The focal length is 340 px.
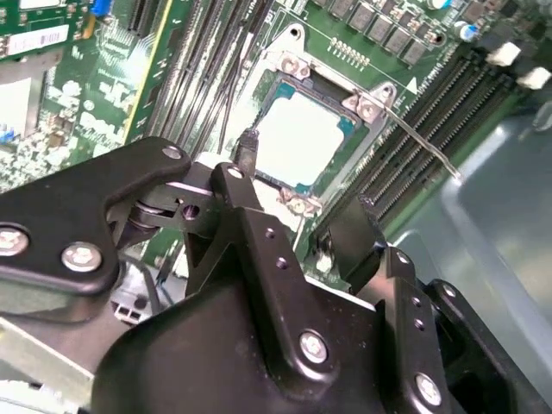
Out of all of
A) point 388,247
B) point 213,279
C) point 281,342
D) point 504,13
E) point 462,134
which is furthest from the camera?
point 462,134

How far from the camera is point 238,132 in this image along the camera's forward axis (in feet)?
0.630

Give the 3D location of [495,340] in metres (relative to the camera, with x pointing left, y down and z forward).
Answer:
(-0.064, 0.039, 0.098)

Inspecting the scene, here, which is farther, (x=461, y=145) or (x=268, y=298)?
(x=461, y=145)

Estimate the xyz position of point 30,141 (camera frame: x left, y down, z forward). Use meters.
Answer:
(0.148, -0.039, 0.205)

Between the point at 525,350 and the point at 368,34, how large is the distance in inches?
5.74

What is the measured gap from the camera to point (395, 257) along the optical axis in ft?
0.378

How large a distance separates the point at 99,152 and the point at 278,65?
0.120 m

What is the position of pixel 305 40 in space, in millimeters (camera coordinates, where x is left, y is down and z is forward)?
(-15, -81, 166)

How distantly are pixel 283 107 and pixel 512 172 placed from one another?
4.70 inches

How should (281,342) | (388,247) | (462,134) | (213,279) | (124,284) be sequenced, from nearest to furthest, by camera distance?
1. (281,342)
2. (213,279)
3. (388,247)
4. (462,134)
5. (124,284)

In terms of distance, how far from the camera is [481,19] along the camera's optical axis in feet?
0.514

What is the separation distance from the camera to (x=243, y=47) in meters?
0.169

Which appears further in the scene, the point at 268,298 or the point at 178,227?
the point at 178,227

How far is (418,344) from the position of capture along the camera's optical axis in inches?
3.02

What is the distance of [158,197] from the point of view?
0.096 m

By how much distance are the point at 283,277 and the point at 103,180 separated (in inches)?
1.84

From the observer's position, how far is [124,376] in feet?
0.164

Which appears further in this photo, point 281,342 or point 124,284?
point 124,284

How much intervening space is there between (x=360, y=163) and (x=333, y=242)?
0.236 feet

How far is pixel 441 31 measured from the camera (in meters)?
0.161

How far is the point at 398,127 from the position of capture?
0.188m

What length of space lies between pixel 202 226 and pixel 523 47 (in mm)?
166
